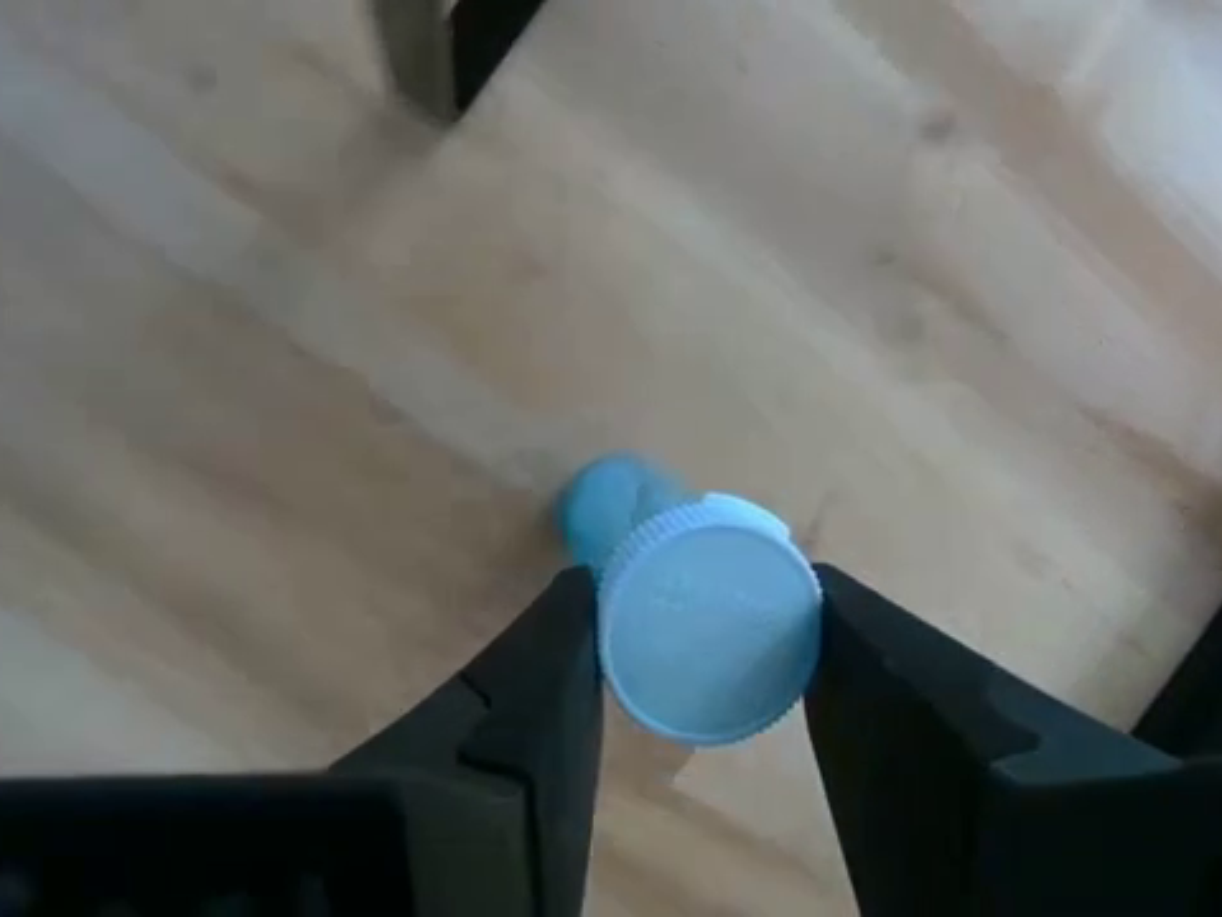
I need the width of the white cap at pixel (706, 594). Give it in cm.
2.4 cm.

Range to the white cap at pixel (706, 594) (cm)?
8.8 cm.

